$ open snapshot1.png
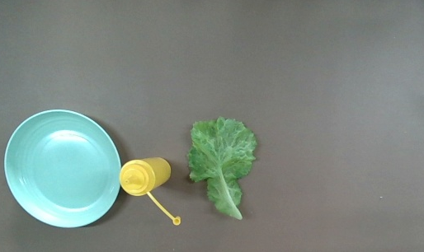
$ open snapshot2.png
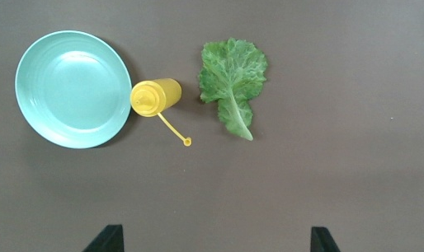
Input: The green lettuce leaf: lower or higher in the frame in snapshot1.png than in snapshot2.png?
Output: Lower.
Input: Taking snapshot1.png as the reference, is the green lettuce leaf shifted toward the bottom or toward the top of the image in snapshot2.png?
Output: Toward the top.
